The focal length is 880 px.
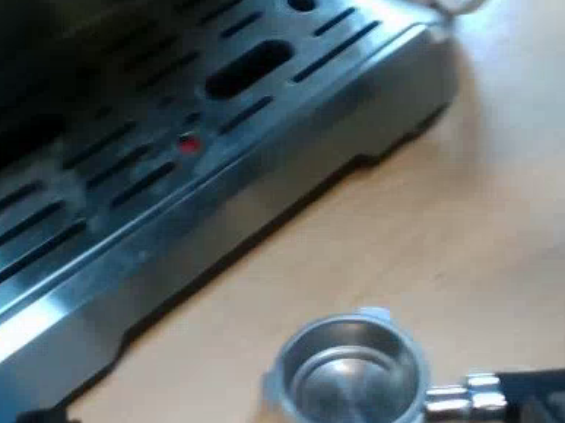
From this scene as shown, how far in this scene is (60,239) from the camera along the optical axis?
0.354 metres

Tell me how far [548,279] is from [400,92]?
0.115 metres

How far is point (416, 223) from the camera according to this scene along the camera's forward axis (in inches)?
17.25

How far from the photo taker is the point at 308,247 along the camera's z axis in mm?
427

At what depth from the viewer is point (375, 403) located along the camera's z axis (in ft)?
1.131

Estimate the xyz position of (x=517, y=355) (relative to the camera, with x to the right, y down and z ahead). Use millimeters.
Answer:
(104, 64, 388)

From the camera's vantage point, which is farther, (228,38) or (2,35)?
(228,38)

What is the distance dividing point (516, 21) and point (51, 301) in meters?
0.347

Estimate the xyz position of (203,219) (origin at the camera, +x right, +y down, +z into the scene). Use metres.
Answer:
(-0.033, 0.003, 0.371)

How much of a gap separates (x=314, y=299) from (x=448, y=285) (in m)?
0.064

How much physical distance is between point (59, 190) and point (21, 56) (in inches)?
3.41

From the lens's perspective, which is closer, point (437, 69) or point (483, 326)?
point (483, 326)

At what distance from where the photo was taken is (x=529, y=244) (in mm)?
431

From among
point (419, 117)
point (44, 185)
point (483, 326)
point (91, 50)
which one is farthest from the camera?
point (419, 117)

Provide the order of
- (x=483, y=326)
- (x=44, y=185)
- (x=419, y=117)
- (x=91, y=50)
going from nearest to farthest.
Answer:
(x=44, y=185) < (x=483, y=326) < (x=91, y=50) < (x=419, y=117)

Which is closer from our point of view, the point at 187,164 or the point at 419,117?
the point at 187,164

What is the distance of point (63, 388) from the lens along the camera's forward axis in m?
0.347

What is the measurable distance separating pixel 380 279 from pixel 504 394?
0.294ft

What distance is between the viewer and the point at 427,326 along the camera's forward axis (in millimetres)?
397

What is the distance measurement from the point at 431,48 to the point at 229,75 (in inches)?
4.01

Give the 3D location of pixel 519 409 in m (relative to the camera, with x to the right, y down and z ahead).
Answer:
(0.093, 0.077, 0.343)

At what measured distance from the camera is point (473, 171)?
1.520 ft

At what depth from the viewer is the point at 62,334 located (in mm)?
336
